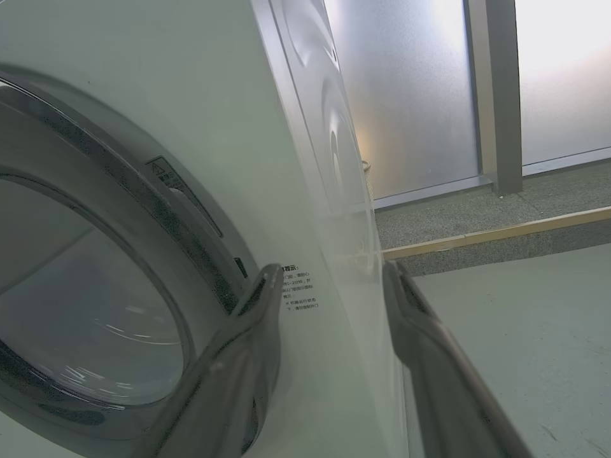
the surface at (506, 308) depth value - 752 mm
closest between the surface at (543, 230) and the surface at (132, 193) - the surface at (132, 193)
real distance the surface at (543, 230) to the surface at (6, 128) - 1089 mm
